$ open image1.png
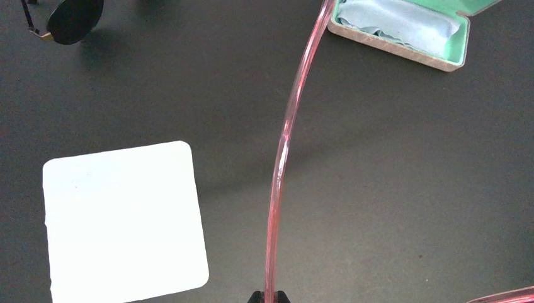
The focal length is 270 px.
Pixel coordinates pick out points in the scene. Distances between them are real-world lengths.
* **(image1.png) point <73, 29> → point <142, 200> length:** 16.9 centimeters
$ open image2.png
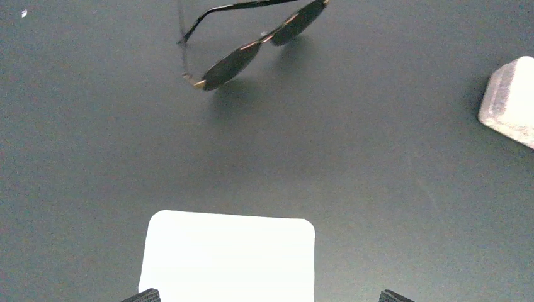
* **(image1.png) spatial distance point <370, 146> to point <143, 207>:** 23.6 centimeters
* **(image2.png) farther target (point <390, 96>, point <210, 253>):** point <390, 96>
